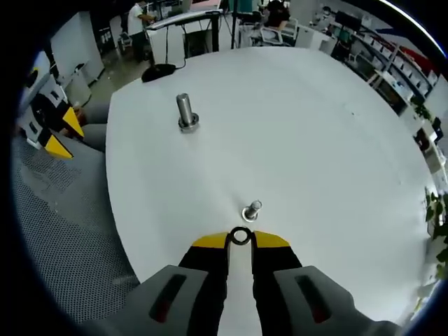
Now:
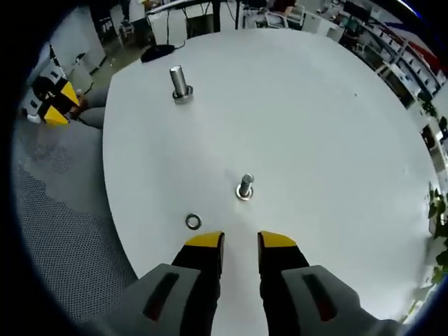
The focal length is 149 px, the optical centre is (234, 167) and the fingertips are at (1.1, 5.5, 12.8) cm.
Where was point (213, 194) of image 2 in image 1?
[220, 218]
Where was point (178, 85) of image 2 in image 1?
[185, 113]
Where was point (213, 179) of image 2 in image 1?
[220, 204]
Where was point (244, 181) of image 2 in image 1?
[253, 208]
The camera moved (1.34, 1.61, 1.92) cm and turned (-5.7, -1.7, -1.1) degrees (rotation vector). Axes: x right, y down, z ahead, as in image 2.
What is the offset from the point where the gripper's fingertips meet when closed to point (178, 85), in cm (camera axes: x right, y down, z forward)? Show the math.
In image 1: (185, 113)
Lens distortion: too large to triangulate
Depth by eye ≈ 19.4 cm
Right of the camera ≈ -8.7 cm
Down from the camera ≈ -12.9 cm
Offset = (right, down, depth) − fingertips = (-8.7, -12.9, 19.4) − (1.1, 5.5, 12.8) = (-9.8, -18.4, 6.6) cm
Between the fingers? no
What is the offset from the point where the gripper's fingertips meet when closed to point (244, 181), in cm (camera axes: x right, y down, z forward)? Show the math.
In image 1: (253, 208)
Lens distortion: too large to triangulate
Depth by eye ≈ 13.7 cm
Right of the camera = (x − centre x) × depth ÷ focal length = (244 − 234) × 13.7 ÷ 149 = 0.9 cm
Down from the camera = (y − centre y) × depth ÷ focal length = (181 − 167) × 13.7 ÷ 149 = 1.3 cm
Offset = (right, down, depth) − fingertips = (0.9, 1.3, 13.7) − (1.1, 5.5, 12.8) = (-0.2, -4.2, 0.9) cm
Between the fingers? no
